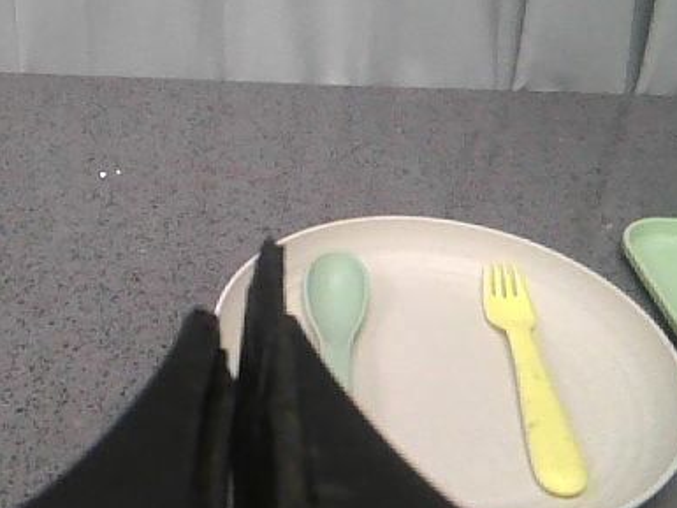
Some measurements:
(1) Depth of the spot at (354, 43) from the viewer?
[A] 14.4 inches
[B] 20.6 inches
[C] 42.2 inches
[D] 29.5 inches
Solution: [D]
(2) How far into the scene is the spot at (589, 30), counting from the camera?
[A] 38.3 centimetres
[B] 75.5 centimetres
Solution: [B]
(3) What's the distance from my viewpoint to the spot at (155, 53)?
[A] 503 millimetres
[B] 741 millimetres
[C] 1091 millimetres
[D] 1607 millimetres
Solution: [B]
